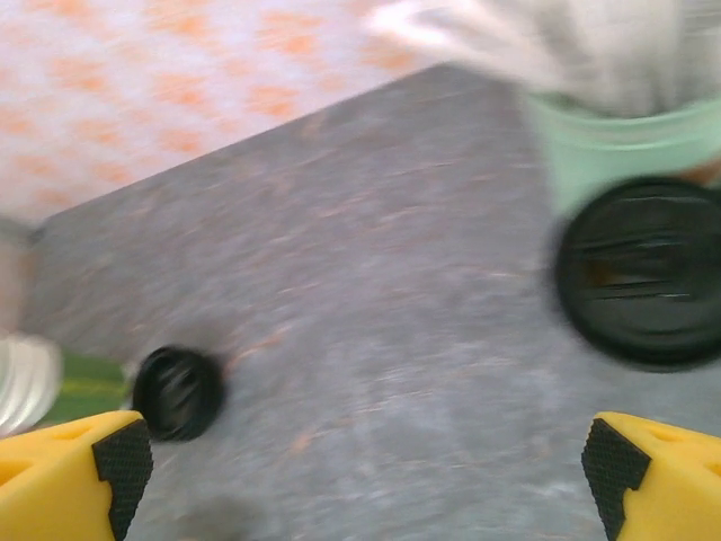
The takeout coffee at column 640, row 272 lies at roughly 18.6 cm from the camera.
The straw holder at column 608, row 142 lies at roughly 19.0 cm from the camera.
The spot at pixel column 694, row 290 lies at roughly 17.5 cm from the camera.
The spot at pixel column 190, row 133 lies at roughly 52.6 cm from the camera.
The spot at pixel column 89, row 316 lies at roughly 58.8 cm from the camera.
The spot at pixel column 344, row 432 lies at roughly 36.3 cm from the camera.
